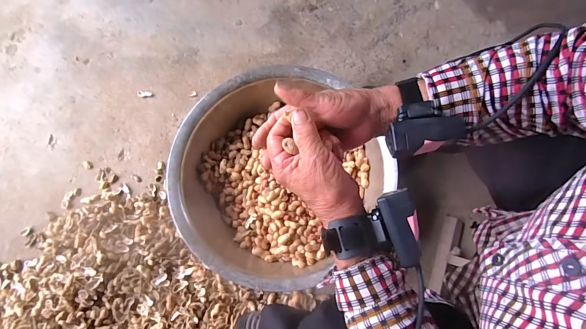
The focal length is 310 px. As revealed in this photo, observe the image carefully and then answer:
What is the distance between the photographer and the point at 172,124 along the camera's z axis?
79.7cm

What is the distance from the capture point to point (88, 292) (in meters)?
0.639

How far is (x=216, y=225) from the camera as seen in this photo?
695mm

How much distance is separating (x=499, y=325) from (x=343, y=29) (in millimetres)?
769

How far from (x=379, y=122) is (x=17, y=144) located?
0.926m

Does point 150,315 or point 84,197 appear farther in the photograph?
point 84,197

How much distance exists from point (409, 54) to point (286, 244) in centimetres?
57.3

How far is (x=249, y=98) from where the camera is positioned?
0.695 meters

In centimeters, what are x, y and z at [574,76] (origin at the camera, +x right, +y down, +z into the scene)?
(24.8, -7.7, 27.3)

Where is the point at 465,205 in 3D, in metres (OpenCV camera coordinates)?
(0.392, 0.092, 0.704)

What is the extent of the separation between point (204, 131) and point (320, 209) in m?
0.465

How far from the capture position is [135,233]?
0.693 metres

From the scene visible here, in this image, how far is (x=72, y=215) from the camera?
72.4 cm

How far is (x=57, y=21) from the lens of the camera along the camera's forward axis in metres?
0.882

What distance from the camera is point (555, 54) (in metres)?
0.280

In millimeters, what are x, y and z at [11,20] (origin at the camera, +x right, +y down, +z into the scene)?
(-805, -413, 887)

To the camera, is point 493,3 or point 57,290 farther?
point 493,3

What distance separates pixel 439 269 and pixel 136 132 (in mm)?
786

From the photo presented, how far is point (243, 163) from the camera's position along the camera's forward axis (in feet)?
2.315

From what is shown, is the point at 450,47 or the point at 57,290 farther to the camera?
the point at 450,47

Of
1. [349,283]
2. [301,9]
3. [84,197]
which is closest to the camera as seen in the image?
[349,283]

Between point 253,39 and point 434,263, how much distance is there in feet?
2.351

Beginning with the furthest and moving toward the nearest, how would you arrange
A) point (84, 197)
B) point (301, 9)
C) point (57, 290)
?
point (301, 9)
point (84, 197)
point (57, 290)
